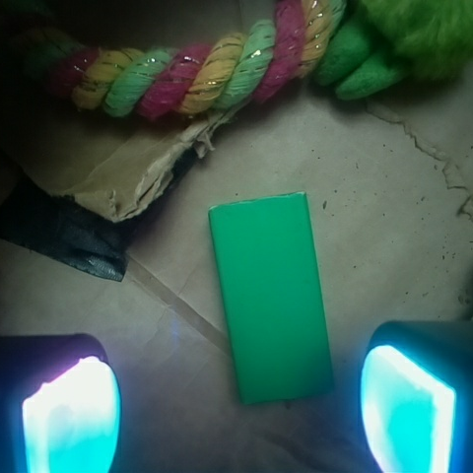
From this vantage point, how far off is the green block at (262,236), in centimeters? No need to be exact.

13 cm.

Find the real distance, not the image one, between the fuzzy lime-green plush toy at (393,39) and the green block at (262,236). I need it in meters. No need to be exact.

0.09 m.

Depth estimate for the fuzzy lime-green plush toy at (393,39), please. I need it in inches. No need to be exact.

4 in.

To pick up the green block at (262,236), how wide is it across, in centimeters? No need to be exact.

4 cm.

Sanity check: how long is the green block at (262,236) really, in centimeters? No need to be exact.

8 cm.

